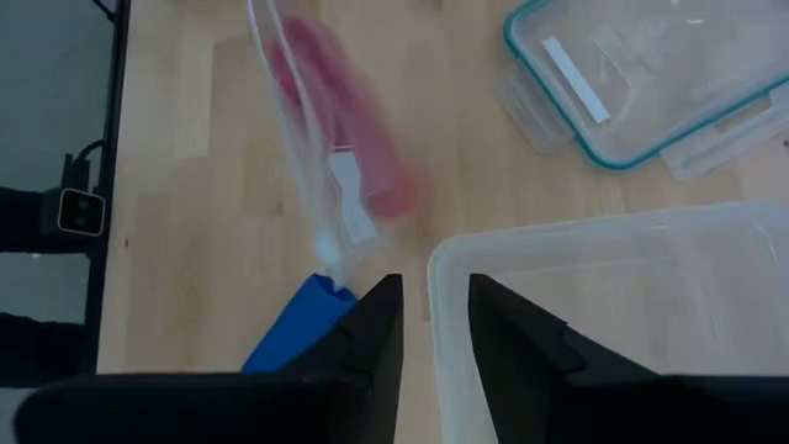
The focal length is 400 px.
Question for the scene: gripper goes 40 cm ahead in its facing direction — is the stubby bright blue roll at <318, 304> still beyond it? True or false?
false
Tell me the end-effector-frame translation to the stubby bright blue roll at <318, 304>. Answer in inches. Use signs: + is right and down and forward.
-3.0, 4.7, 7.3
